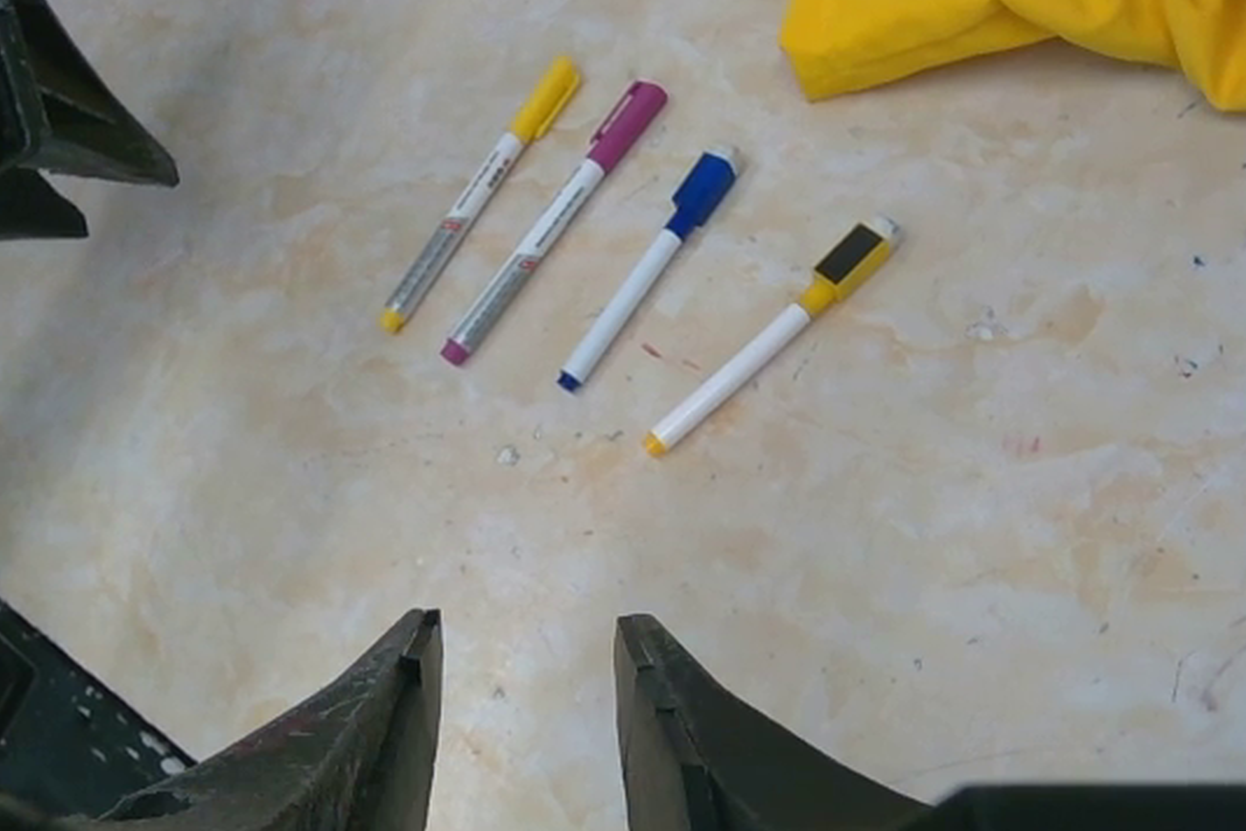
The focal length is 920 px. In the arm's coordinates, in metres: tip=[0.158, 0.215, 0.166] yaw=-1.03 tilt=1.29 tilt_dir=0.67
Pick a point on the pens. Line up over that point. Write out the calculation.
Pens: at (635, 278)
Where the gripper would land: (737, 757)
Gap right in the picture ≈ -0.022 m
Gap up in the picture ≈ 0.174 m
Picture right, in the arm's axes = (cos(yaw), sin(yaw)) = (cos(-1.03), sin(-1.03)) = (0.515, -0.857)
Picture up, in the arm's axes = (-sin(yaw), cos(yaw)) = (0.857, 0.515)
Move = gap right × picture right + gap up × picture up = -0.022 × (0.515, -0.857) + 0.174 × (0.857, 0.515) = (0.138, 0.108) m
New position = tip + move = (0.158, 0.215) + (0.138, 0.108) = (0.296, 0.323) m
Length of the move = √(0.138² + 0.108²) = 0.175 m
Lined up to begin with (within 0.02 m)? 0.175 ≥ 0.02, so no
